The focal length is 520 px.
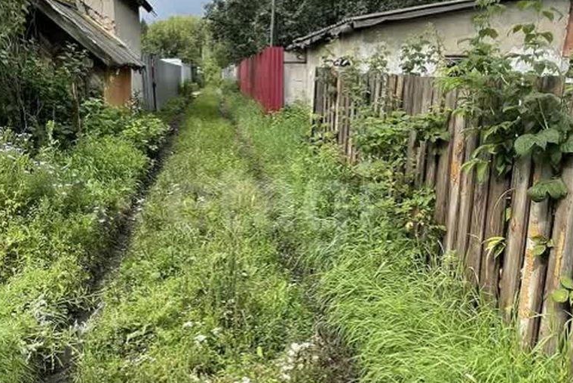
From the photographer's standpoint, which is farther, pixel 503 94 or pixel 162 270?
pixel 162 270

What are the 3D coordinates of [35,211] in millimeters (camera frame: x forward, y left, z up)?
(4974, 2412, -189)

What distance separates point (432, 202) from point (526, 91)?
1351mm

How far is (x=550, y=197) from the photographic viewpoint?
8.14ft

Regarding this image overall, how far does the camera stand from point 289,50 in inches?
601

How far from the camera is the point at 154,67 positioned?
18680 millimetres

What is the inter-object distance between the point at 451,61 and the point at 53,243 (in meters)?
4.45

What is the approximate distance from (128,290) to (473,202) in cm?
270

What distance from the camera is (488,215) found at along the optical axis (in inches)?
120

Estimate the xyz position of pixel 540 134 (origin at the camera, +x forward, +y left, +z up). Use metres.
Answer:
(2.39, -1.14, 0.25)

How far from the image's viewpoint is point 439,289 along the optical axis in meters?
3.35

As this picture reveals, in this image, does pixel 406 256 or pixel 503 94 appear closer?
pixel 503 94

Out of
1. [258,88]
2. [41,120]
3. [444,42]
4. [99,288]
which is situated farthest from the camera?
[258,88]

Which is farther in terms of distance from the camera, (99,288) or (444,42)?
(444,42)

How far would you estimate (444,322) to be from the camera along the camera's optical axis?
9.77ft

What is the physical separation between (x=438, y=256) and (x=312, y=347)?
112 cm

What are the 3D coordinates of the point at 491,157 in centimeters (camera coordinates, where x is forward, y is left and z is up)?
(297, -115, 19)

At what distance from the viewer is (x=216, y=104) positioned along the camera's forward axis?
932 inches

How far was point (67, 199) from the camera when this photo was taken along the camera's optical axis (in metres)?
5.51

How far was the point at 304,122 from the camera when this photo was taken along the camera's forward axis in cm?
993

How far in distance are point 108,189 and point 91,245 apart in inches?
70.7

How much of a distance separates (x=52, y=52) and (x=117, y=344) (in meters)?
8.43

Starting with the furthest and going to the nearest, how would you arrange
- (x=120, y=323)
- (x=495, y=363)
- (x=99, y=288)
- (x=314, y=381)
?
(x=99, y=288)
(x=120, y=323)
(x=314, y=381)
(x=495, y=363)
